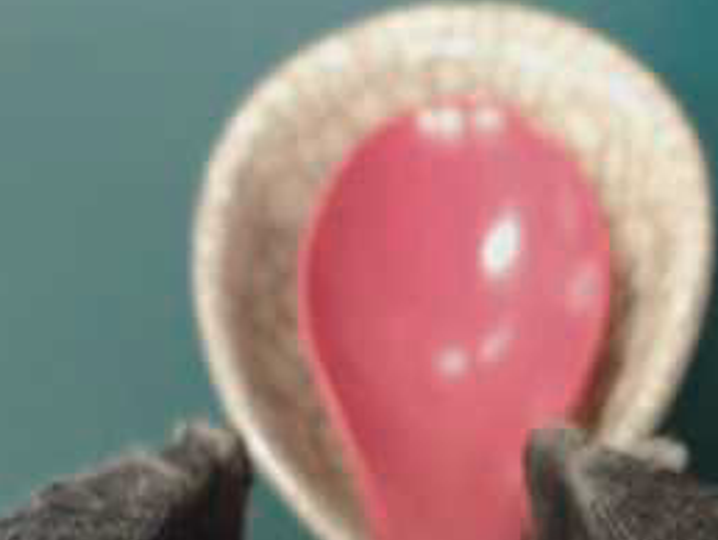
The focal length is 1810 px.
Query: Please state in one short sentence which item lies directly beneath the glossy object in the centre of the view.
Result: A beige, rounded, dish-like item lies beneath it.
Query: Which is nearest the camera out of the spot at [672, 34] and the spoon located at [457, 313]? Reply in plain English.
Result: In this photo, of the spot at [672, 34] and the spoon located at [457, 313], the one closer to the camera is the spoon located at [457, 313].
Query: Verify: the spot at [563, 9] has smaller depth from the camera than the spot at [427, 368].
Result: No.
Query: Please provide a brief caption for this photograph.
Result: Pink spoon-shaped object over beige dish
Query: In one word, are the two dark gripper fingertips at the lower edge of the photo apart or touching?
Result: Apart
